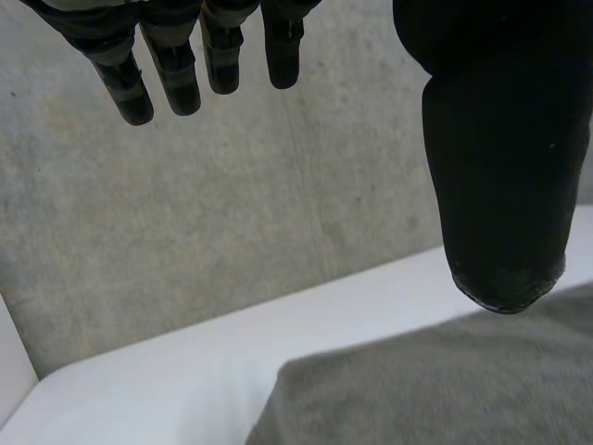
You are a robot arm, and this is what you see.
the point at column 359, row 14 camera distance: 27.3 in
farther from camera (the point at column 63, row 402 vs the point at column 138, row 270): the point at column 138, row 270
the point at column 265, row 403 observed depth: 18.1 in
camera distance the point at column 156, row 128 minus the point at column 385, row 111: -3.9 in
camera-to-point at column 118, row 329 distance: 26.7 in
